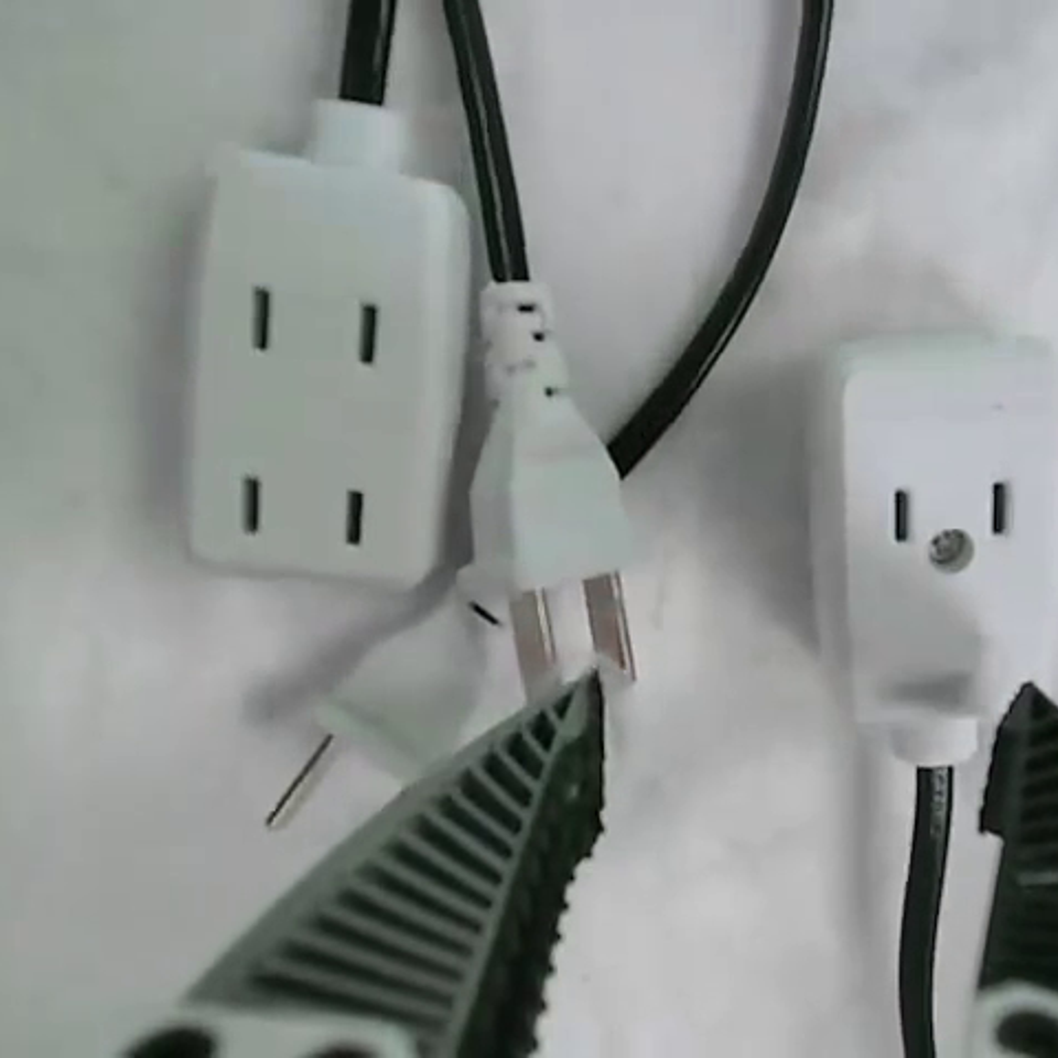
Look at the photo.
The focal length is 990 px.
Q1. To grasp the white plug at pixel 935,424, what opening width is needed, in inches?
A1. It's about 1.2 inches across.

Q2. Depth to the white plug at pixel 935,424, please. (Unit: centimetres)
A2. Somewhere near 12.4 centimetres.

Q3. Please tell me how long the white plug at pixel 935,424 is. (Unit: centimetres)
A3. Around 5.8 centimetres long.

